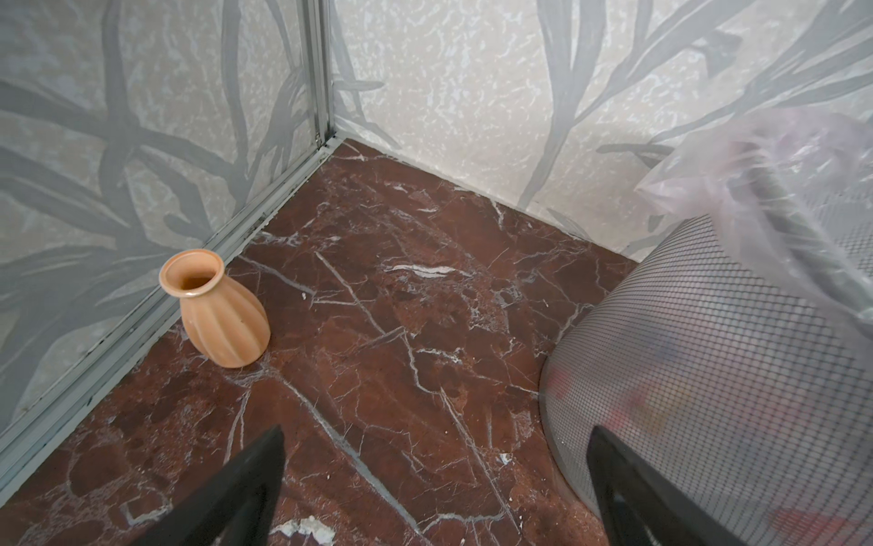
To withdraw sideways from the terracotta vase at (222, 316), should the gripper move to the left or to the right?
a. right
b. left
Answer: a
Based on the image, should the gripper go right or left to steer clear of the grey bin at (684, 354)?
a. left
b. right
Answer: a
